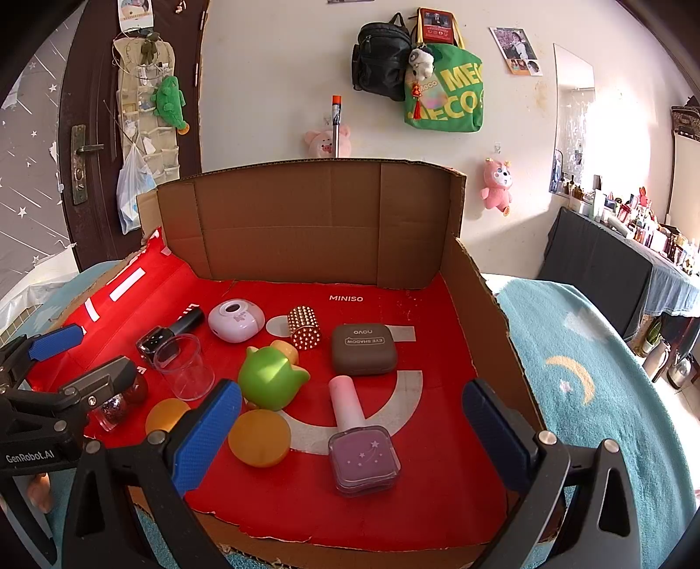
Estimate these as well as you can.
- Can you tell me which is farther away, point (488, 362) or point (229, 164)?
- point (229, 164)
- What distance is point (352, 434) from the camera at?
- 5.2 in
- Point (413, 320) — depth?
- 9.9 in
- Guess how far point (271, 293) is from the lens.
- 11.3 in
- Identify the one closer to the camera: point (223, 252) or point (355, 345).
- point (355, 345)
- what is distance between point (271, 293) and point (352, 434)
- 7.7 in
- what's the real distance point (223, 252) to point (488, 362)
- 11.7 in
